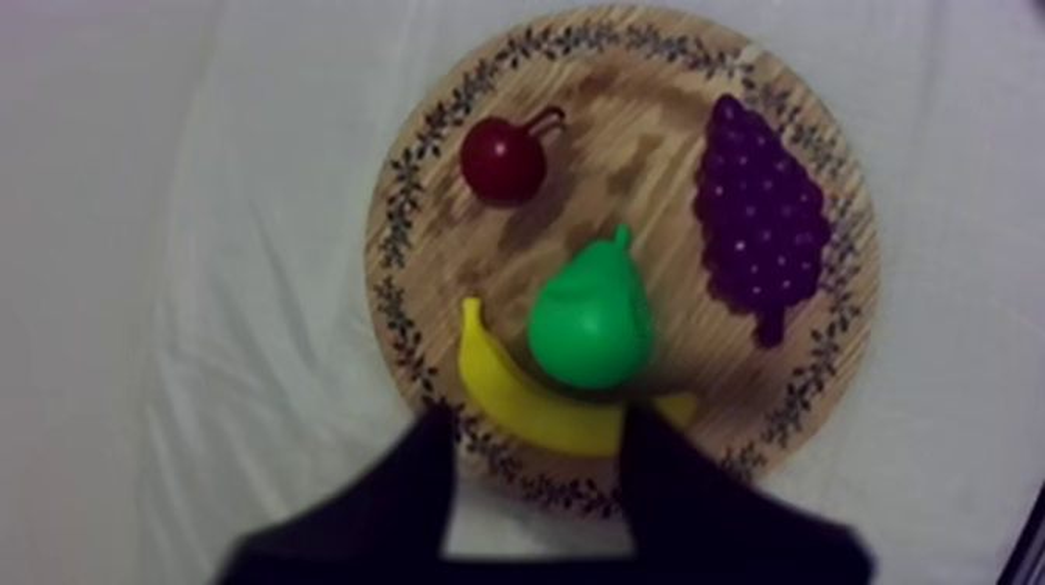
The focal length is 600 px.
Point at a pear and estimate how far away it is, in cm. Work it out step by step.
Position in the image: (590, 327)
Endpoints: (573, 260), (604, 387)
Apparent size = √((604 - 573)² + (387 - 260)²) = 131 px
True size ≈ 7.2 cm
Depth = focal length × true size / apparent size = 600 × 7.2 / 131 = 33.0 cm
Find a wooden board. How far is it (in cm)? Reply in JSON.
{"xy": [636, 66], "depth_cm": 35.1}
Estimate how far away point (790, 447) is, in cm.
32.7
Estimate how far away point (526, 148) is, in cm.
34.3
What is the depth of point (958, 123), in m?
0.295
